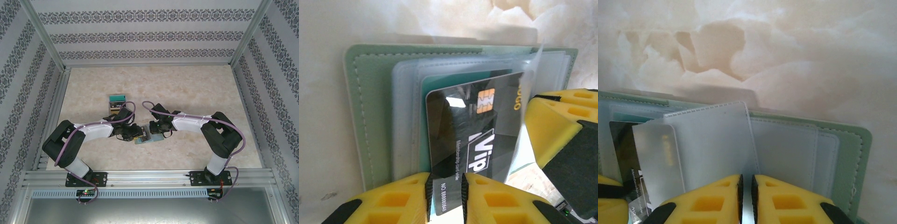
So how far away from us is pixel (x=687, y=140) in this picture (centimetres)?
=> Approx. 9.1 cm
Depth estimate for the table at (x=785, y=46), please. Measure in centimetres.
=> Approx. 8.4 cm
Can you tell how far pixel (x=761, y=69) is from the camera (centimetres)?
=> Approx. 8.8 cm
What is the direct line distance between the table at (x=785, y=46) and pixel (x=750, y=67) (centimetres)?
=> Approx. 1.8 cm
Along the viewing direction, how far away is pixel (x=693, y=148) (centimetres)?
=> Approx. 9.2 cm
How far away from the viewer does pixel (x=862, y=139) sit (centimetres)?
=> Approx. 7.9 cm
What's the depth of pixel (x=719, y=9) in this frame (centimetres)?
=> Approx. 9.1 cm
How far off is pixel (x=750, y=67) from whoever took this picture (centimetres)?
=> Approx. 9.0 cm
